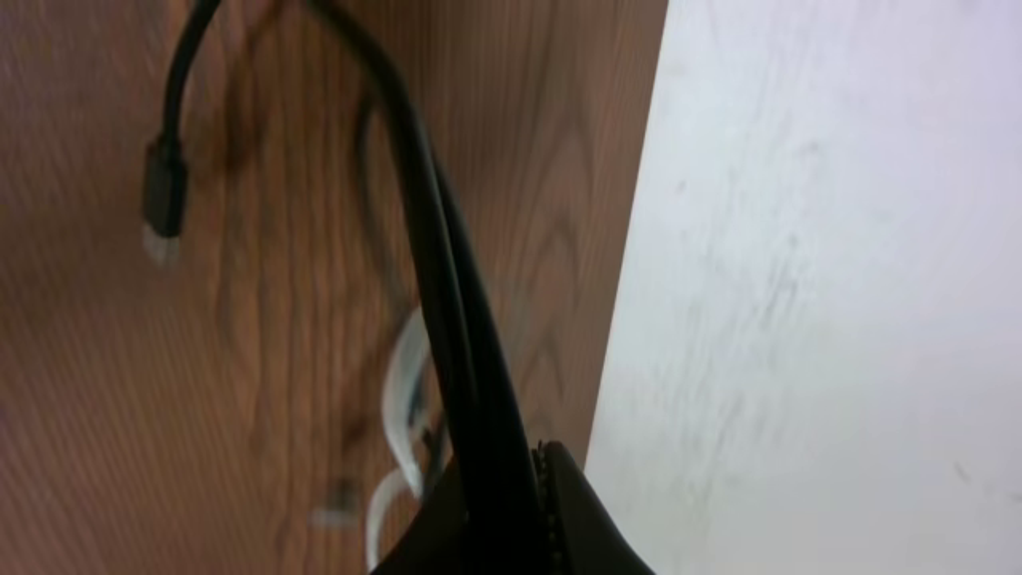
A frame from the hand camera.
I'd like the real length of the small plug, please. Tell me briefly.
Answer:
About 55 mm.
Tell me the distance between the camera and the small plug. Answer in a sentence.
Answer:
The camera is 217 mm from the small plug.
